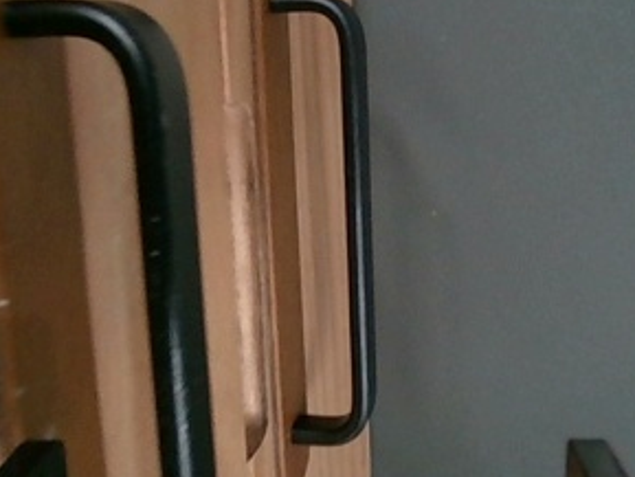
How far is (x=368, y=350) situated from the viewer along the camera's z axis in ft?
1.023

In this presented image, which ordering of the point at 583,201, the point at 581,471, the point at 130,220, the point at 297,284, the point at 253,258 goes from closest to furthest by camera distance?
the point at 581,471
the point at 130,220
the point at 253,258
the point at 297,284
the point at 583,201

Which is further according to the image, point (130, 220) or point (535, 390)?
point (535, 390)

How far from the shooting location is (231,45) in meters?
0.264

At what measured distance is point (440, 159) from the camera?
423mm

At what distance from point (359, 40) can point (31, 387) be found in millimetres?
170

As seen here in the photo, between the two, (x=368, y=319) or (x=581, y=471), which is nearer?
(x=581, y=471)

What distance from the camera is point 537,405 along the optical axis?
0.442m

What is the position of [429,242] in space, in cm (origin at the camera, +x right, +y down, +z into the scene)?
(5.8, 0.2, 43.6)

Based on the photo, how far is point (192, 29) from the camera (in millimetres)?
234

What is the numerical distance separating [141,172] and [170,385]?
0.040 m

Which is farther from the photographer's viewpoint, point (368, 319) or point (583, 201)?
point (583, 201)

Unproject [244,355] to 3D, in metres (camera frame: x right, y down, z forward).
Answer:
(-0.024, 0.039, 0.292)

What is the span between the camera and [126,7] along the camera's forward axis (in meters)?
0.153

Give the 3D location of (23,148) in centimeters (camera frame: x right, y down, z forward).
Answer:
(-5.6, -1.7, 16.2)

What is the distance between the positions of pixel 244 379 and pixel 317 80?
124 millimetres

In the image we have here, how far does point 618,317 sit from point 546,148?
0.303 ft

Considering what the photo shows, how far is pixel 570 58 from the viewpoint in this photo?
392 mm

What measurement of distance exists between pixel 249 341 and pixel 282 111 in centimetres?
8.2

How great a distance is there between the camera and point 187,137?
0.158 m

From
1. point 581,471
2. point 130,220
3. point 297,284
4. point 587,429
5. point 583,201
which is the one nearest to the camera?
point 581,471

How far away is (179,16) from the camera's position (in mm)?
226

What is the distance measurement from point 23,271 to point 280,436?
0.573 feet
